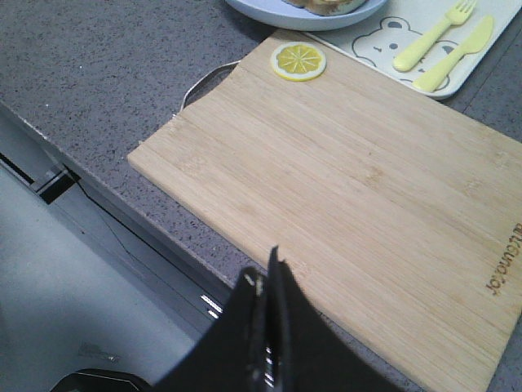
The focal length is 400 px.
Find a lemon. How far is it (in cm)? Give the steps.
Pixel: (298, 61)
Endpoints: (270, 61), (325, 61)
Size in the image = 325 - 270 = 55 px
True size ~ 5.8 cm
Distance from the camera = focal length * true size / size in the image = 400 * 5.8 / 55 = 42.2 cm
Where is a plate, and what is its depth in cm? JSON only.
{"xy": [283, 18], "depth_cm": 42.0}
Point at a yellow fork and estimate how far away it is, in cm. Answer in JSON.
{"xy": [459, 12], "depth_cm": 48.4}
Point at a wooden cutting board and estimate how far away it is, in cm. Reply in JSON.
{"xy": [385, 193], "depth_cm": 34.4}
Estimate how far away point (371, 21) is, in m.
0.484
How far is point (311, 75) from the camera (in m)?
0.413
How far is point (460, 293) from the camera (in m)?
0.299
